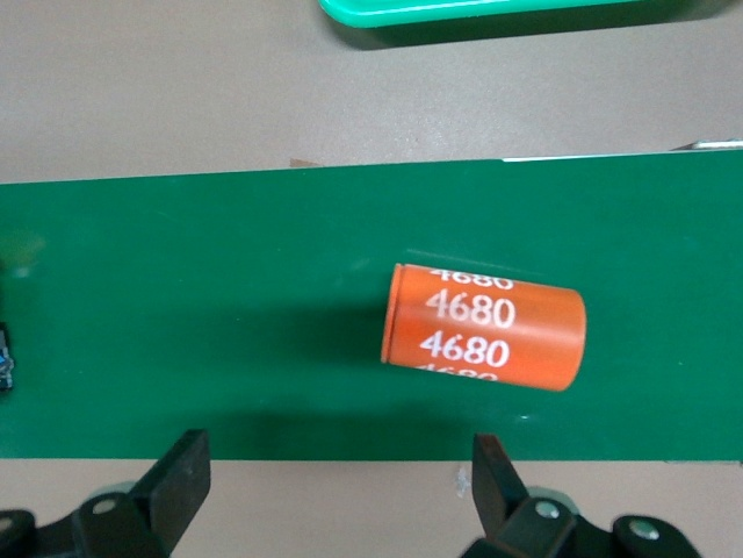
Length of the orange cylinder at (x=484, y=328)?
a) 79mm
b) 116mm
a) 79mm

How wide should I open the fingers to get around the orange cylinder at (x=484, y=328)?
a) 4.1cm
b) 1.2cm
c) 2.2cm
a) 4.1cm

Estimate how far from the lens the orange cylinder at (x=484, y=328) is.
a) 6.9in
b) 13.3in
a) 6.9in

